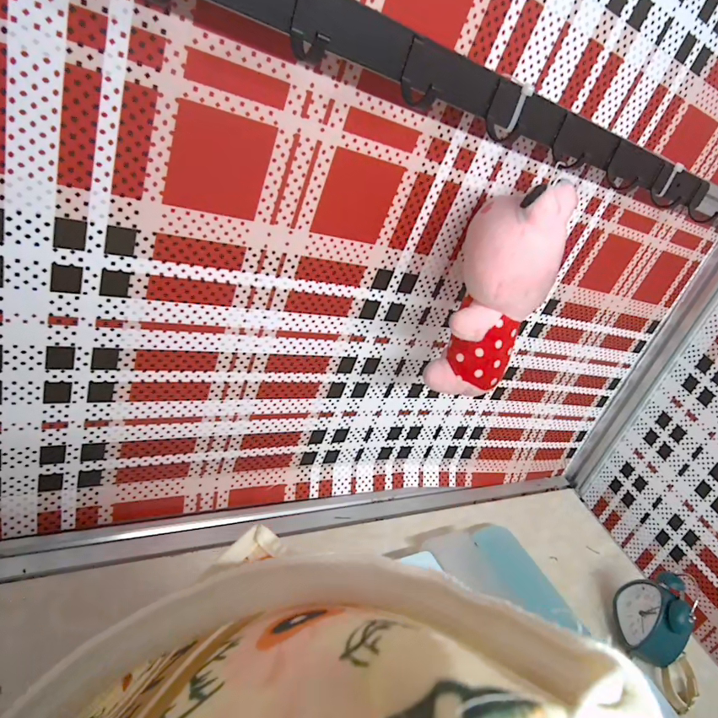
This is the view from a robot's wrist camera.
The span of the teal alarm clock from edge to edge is 90 mm.
